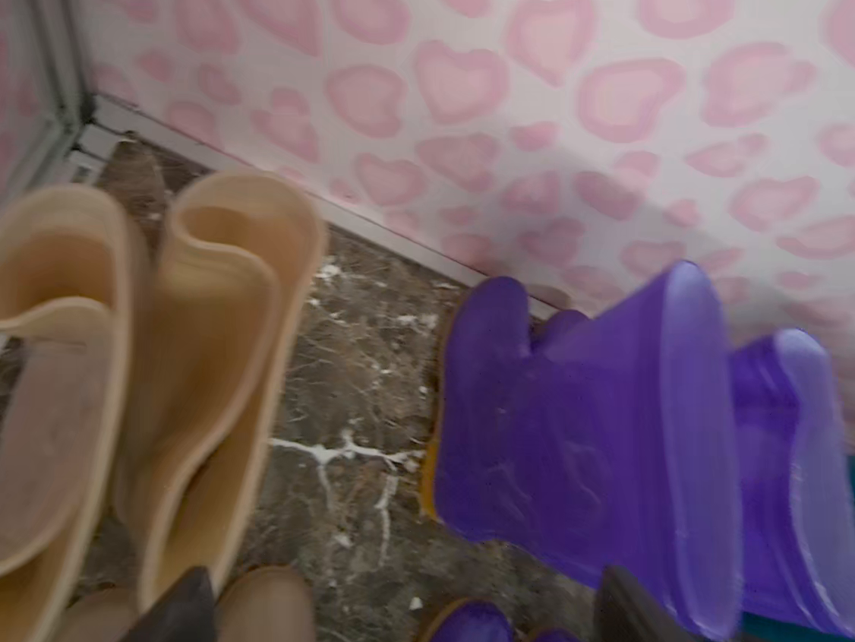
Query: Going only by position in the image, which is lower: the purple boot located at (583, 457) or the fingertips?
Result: The fingertips.
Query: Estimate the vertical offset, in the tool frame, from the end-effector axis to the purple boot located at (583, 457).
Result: 116 mm down.
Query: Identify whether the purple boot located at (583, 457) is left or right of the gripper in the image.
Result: right
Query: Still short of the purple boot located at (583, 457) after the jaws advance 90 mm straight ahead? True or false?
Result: True.
